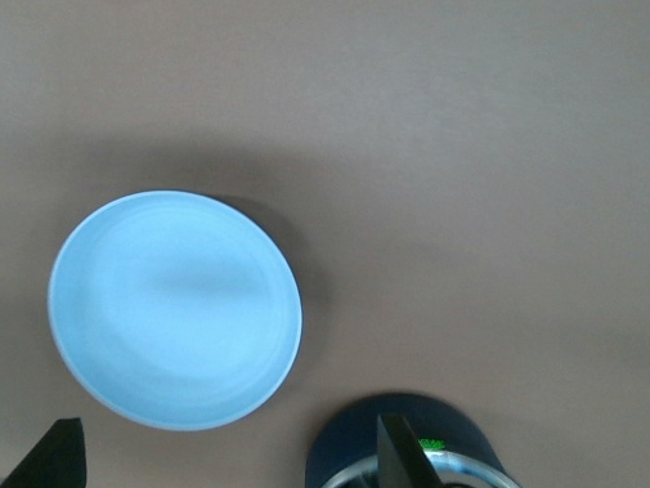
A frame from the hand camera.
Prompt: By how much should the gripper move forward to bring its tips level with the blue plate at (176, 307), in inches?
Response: 9.7 in.

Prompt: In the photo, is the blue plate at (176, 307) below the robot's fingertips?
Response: No.

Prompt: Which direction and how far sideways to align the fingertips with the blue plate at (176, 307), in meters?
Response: Left 0.059 m.

